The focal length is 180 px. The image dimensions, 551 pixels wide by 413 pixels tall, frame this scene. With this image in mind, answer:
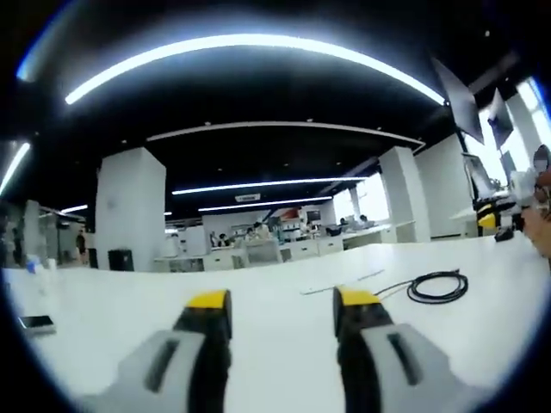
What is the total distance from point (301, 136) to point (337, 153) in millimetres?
1299

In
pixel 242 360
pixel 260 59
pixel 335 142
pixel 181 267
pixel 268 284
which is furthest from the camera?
pixel 335 142

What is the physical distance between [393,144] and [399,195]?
1351 mm

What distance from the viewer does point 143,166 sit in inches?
93.46

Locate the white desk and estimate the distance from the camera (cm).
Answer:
(267, 310), 37.8 cm

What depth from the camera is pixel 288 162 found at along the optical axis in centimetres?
428.0

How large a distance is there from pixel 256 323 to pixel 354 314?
1.035 ft

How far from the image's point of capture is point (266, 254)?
82.52 inches

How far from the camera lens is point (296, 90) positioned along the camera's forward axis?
2.185 meters

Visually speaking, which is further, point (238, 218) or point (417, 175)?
point (238, 218)

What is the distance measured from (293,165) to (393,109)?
273.1 centimetres

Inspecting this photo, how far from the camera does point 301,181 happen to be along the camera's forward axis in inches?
204.22

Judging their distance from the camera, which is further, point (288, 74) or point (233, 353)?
point (288, 74)

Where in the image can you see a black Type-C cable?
(437, 287)

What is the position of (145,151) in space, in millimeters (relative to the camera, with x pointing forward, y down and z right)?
(2444, -965, -2354)

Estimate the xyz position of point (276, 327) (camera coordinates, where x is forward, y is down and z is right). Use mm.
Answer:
(287, 229, -6)

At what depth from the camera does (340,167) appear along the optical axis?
4.948m

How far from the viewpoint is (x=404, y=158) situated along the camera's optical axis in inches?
150.40

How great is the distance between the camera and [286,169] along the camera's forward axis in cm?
460.0
